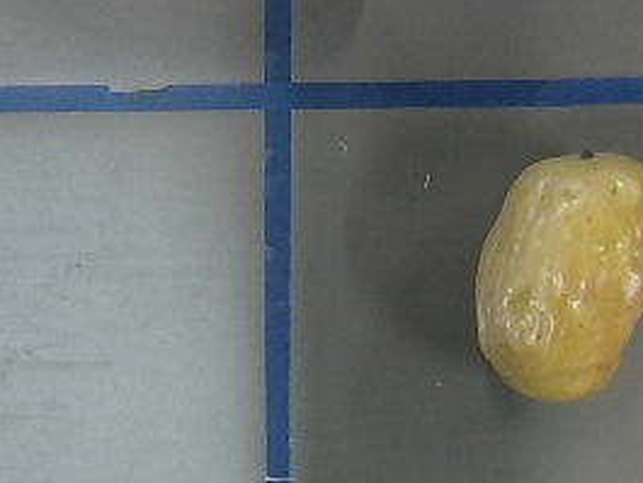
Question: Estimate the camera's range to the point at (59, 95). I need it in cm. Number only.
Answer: 42.6

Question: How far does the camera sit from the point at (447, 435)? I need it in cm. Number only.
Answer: 44.9

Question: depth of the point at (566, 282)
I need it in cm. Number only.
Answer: 39.6

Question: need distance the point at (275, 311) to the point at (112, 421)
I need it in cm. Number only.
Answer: 7.8

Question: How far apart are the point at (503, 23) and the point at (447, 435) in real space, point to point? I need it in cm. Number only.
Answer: 16.1

